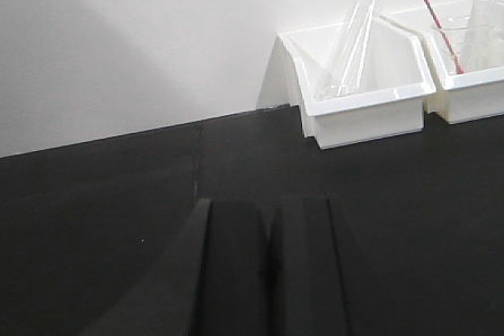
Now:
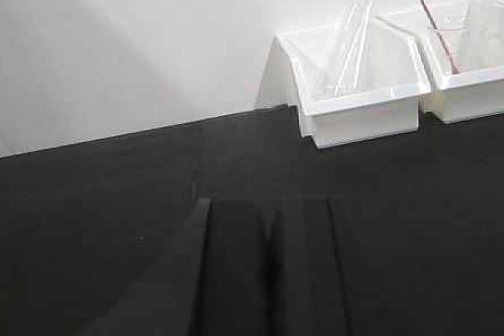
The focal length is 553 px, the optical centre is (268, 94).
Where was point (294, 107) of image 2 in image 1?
[297, 107]
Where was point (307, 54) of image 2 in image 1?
[309, 54]
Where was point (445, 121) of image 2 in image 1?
[450, 121]
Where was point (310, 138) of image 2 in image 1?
[313, 138]
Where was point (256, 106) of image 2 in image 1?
[258, 106]
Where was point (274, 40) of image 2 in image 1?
[276, 39]
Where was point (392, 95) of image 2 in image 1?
[396, 95]
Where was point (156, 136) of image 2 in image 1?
[157, 137]
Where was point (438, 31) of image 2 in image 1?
[442, 30]
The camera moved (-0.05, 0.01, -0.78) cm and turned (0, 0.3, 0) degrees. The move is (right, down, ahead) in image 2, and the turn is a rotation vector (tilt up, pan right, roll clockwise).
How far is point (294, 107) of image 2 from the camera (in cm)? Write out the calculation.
In image 1: (297, 107)
Lens distortion: small
Corrected for the turn = (297, 107) rotated by (0, -0.3, 0) degrees = (294, 107)
Parallax in x = 294 - 294 = 0 px, too small to triangulate
Depth by eye ≈ 83.4 cm
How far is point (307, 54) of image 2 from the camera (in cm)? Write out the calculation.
In image 1: (309, 54)
Lens distortion: small
Corrected for the turn = (309, 54) rotated by (0, -0.3, 0) degrees = (306, 54)
Parallax in x = 306 - 307 = -1 px, too small to triangulate
Depth by eye ≈ 84.1 cm
